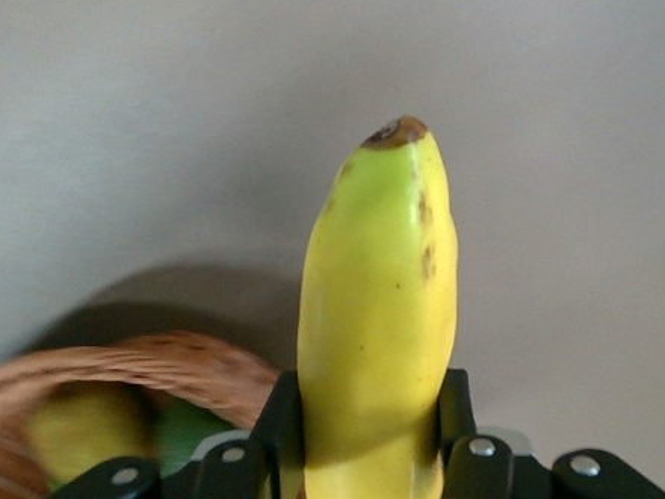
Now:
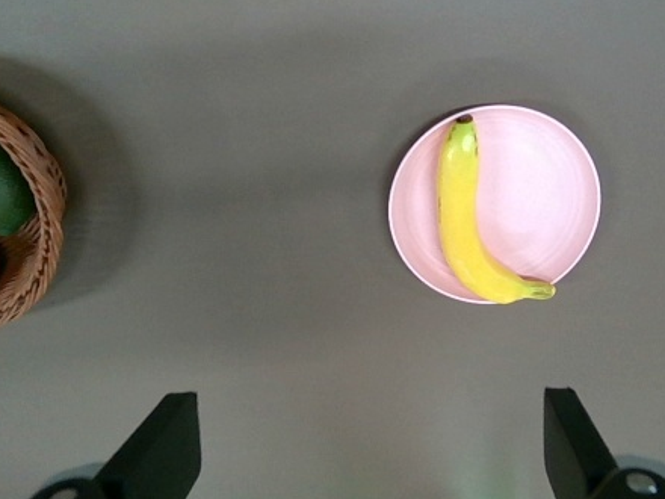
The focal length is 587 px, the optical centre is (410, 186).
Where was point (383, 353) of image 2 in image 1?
out of view
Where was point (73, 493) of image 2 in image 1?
on the gripper
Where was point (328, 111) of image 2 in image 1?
[656, 181]
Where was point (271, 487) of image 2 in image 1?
out of view
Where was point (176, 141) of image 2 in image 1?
hidden
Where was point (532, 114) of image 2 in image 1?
out of view
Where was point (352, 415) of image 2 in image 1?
out of view
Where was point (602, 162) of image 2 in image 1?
out of view
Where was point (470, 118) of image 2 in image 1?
out of view
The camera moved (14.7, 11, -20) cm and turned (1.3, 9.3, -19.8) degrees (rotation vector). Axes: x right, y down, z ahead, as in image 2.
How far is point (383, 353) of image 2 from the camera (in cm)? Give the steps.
In image 1: out of view, so can't triangulate
Estimated depth: about 62.0 cm
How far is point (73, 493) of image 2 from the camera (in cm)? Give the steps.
In image 1: it moves with the camera, so can't triangulate
Estimated depth: about 10.4 cm
